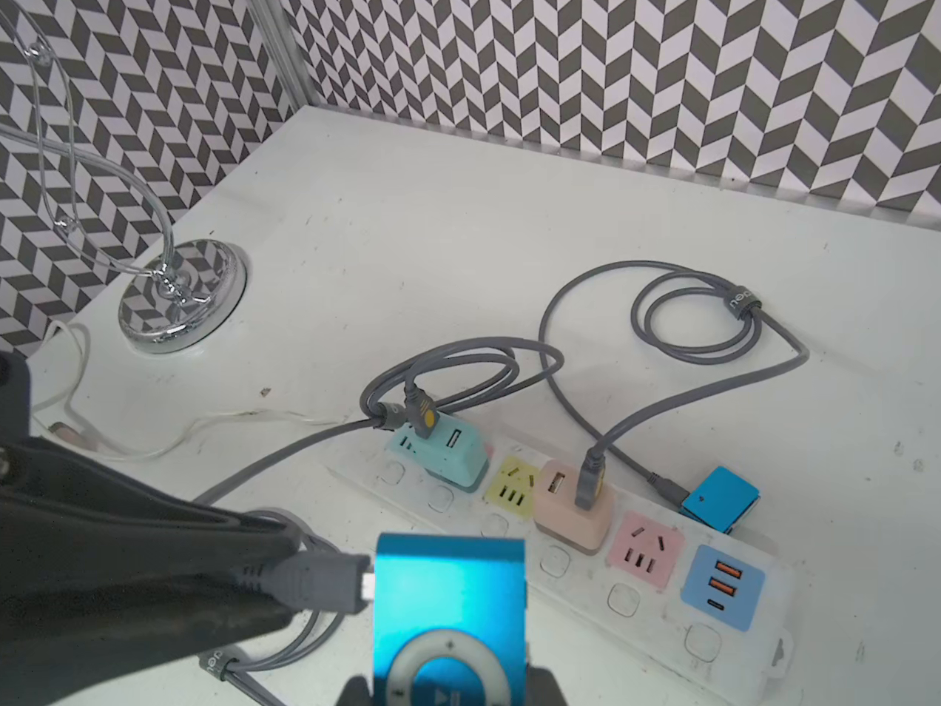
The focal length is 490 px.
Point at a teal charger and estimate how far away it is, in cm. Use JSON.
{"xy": [452, 455], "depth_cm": 30.8}
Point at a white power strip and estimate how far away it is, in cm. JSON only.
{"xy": [723, 659], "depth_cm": 26.0}
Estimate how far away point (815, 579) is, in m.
0.292
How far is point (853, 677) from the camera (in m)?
0.265
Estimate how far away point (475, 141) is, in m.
0.605
